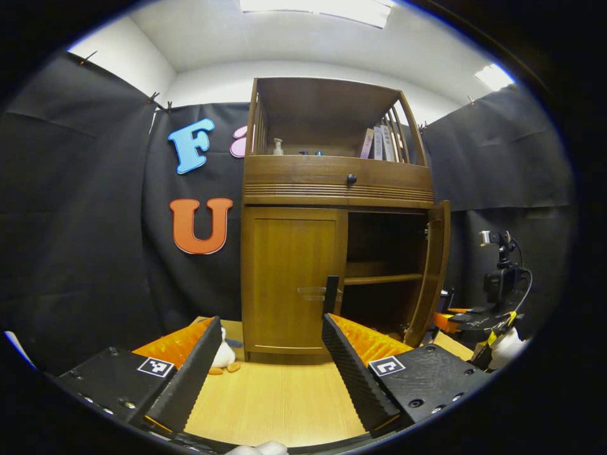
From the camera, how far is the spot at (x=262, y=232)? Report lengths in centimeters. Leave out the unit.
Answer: 50.7
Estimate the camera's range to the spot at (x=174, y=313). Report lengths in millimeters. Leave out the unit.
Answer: 847
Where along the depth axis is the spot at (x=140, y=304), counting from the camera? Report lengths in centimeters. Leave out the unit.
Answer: 65.9
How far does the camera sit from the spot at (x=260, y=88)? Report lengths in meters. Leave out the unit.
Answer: 0.586
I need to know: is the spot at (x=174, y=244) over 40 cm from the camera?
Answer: yes
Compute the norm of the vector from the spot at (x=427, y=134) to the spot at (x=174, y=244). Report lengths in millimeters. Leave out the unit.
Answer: 1801
